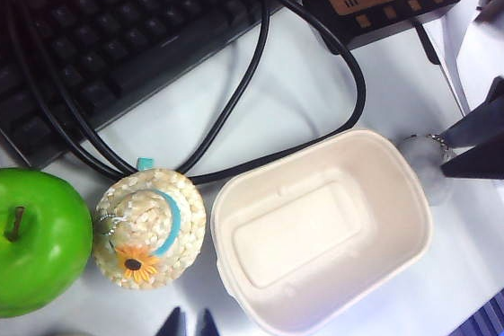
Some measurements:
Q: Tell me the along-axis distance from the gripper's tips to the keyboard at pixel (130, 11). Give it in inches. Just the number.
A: 10.0
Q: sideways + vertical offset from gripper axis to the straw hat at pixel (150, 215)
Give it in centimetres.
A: left 3.8, down 6.6
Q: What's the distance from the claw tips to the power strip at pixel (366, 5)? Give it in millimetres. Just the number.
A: 405
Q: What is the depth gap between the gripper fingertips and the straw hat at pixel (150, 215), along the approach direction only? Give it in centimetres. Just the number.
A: 12.2
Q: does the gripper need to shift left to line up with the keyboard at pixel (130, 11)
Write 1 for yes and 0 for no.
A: 1
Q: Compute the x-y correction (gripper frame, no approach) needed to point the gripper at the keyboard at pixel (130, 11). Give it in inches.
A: left 2.7, up 0.9
